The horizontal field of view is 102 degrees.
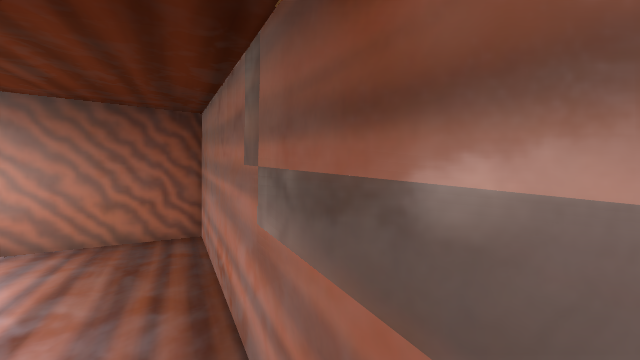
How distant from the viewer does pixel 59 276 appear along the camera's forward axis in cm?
32.8

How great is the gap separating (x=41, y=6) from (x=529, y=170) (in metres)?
0.248

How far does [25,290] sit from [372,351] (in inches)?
16.28

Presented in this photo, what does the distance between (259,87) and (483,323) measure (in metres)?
0.169

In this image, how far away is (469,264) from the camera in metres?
0.052

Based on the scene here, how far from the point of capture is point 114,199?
1.457 feet

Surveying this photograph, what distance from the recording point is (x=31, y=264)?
36.0 cm

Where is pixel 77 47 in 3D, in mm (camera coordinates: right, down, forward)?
(-195, -107, 210)

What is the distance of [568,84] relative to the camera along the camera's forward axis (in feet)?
0.127

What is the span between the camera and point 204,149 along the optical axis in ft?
1.525

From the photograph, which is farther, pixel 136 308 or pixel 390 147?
pixel 136 308

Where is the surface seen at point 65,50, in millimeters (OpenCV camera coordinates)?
(-212, -108, 217)

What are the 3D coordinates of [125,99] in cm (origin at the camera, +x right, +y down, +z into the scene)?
(-29.7, -12.3, 39.7)

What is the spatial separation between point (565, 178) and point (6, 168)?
60.0cm

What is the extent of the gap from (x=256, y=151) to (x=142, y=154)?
1.271 ft

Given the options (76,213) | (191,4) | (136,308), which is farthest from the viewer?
(76,213)

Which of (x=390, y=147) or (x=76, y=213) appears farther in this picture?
(x=76, y=213)

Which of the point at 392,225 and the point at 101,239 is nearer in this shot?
the point at 392,225

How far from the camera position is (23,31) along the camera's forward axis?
18.5cm

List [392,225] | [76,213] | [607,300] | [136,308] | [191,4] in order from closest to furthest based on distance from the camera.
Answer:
1. [607,300]
2. [392,225]
3. [191,4]
4. [136,308]
5. [76,213]

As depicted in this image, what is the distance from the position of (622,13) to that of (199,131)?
545 millimetres

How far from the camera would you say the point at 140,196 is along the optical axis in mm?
462

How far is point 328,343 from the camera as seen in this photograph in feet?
0.324
